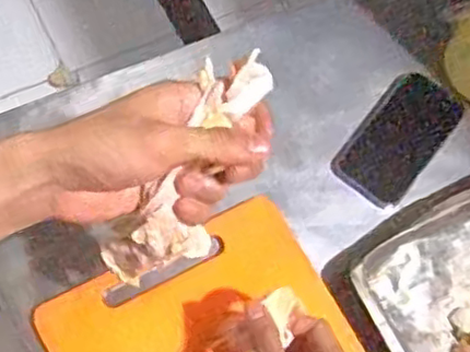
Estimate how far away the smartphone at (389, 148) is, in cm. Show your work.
Edge pixels: (439, 84), (357, 192)
Real size parallel to the image plane ≈ 13.8 cm
Size in pixels = √((439 - 357)² + (192 - 84)²) = 136 px
Focal length ≈ 680 px
Depth = focal length × real size / size in pixels = 680 × 13.8 / 136 = 69.0 cm
